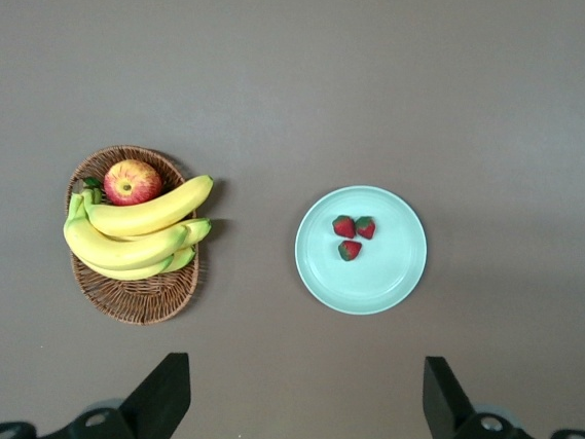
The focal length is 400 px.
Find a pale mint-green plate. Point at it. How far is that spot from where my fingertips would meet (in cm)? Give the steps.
Where the fingertips would meet: pixel (307, 379), depth: about 16.4 cm
Pale mint-green plate: pixel (368, 285), depth: about 63.2 cm
Forward = object depth - fingertip depth = 63.2 - 16.4 = 46.8 cm
Right of the fingertips: about 6.8 cm
Down from the fingertips: about 2.8 cm
Distance = sqrt(forward^2 + right^2 + down^2) = sqrt(46.8^2 + 6.8^2 + 2.8^2) = 47.4 cm
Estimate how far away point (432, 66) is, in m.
0.584
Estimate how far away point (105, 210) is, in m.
0.553
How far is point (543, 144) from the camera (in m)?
0.593
